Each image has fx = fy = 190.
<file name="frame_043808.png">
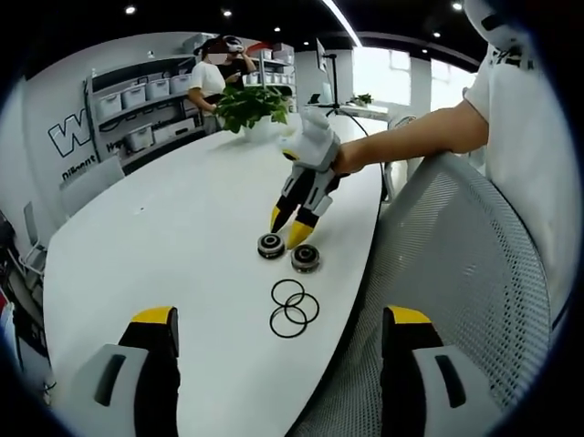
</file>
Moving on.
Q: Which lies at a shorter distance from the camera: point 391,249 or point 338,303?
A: Point 338,303
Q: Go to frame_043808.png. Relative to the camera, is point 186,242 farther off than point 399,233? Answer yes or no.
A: Yes
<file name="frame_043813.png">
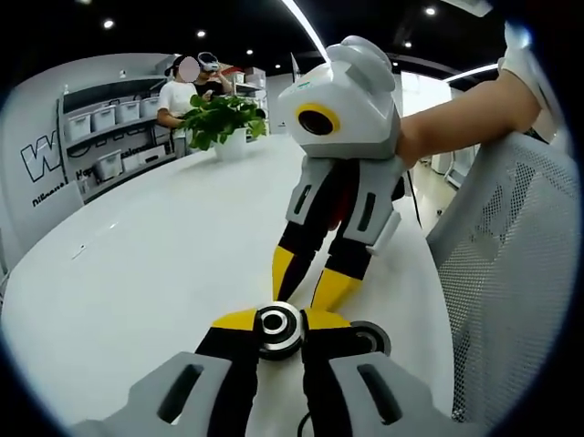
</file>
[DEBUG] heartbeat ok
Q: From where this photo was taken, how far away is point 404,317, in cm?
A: Approximately 13 centimeters
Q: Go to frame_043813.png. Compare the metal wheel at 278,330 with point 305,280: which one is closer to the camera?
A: The metal wheel at 278,330
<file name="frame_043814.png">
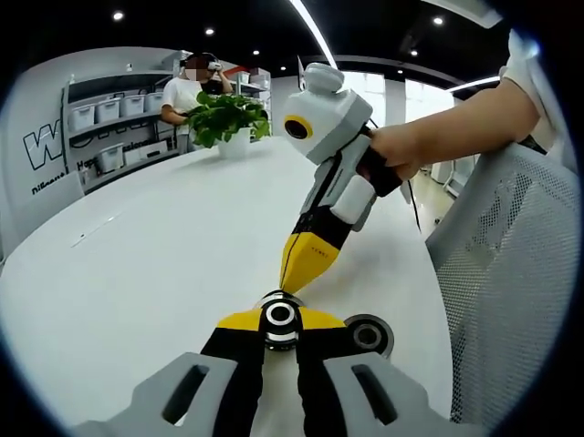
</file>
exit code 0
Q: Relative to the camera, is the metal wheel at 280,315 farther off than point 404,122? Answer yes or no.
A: No
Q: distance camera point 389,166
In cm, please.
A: Approximately 16 centimeters
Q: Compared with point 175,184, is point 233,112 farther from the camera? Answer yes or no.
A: Yes
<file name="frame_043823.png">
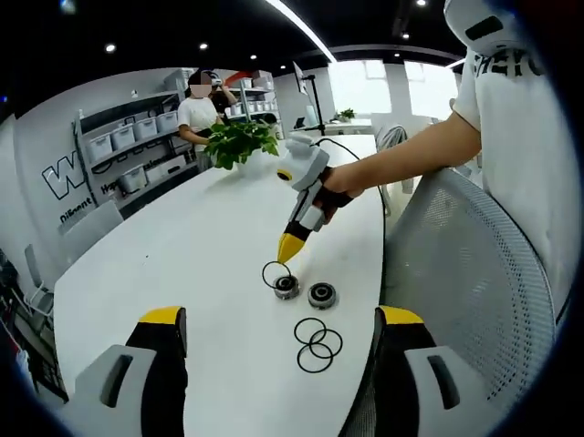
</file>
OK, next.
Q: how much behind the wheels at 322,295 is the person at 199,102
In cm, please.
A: Approximately 118 centimeters
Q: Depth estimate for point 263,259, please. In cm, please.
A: Approximately 38 centimeters
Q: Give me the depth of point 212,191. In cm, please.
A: Approximately 83 centimeters
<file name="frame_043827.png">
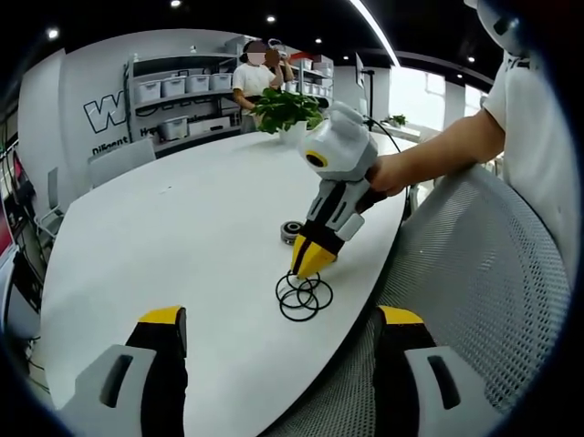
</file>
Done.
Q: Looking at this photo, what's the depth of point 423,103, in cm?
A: Approximately 352 centimeters
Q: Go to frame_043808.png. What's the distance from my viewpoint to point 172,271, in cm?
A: Approximately 28 centimeters
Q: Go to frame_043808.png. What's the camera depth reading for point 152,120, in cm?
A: Approximately 194 centimeters
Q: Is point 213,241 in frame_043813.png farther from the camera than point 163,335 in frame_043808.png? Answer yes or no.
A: Yes
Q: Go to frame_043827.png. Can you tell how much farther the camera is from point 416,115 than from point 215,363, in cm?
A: Approximately 365 centimeters
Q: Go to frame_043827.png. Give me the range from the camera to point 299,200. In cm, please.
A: Approximately 42 centimeters
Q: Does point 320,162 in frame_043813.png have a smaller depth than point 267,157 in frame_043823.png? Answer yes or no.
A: Yes
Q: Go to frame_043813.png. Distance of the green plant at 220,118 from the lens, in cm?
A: Approximately 62 centimeters
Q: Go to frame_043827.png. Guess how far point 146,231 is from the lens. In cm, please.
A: Approximately 33 centimeters
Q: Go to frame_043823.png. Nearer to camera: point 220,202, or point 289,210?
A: Point 289,210
